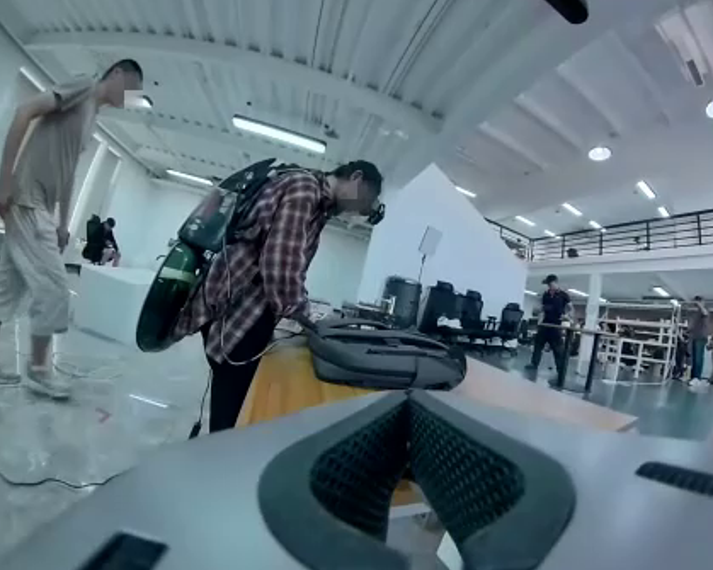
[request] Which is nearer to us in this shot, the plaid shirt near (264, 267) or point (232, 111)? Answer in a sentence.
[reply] That would be the plaid shirt near (264, 267).
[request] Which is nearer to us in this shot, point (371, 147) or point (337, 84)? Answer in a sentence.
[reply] That would be point (337, 84).
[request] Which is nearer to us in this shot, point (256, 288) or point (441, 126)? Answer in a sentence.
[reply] That would be point (256, 288).
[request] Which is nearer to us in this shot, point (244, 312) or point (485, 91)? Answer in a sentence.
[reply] That would be point (244, 312).
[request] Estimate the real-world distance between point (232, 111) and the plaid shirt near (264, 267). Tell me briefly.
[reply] Straight line: 3.57 meters.
